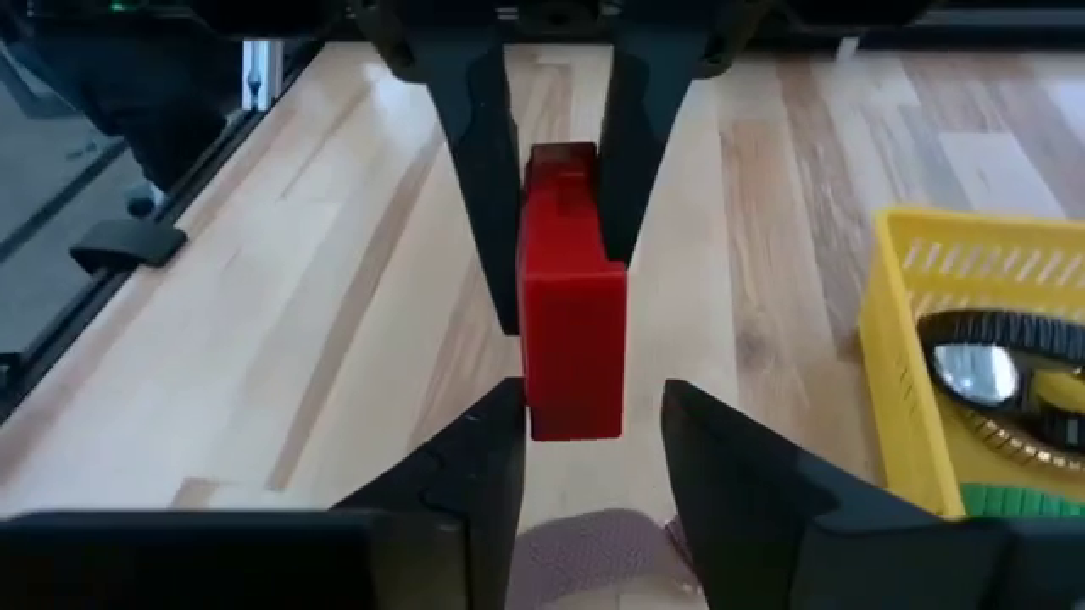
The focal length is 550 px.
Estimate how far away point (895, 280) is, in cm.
19.4
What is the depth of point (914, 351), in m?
0.17
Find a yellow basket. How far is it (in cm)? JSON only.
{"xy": [958, 261], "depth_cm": 22.0}
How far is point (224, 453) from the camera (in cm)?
22.8
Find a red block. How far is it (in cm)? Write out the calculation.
Pixel: (570, 280)
Edge pixels: (519, 291), (626, 291)
Apparent size = 626 - 519 = 107 px
Actual size ~ 1.6 cm
Depth = focal length * actual size / apparent size = 550 * 1.6 / 107 = 8.2 cm
